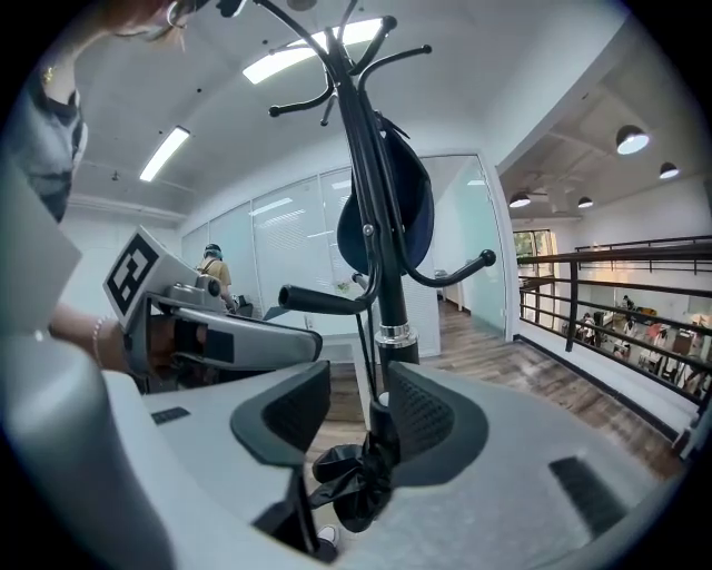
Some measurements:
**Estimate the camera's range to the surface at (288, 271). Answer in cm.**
Maybe 203.5 cm.

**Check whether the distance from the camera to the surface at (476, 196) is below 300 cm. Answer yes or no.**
yes

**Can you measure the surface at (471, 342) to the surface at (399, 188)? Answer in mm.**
Roughly 2344 mm.

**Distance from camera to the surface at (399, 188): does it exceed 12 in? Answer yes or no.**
no

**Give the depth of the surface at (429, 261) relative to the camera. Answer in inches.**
Roughly 70.2 in.

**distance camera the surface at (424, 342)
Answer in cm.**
178.5 cm, roughly.

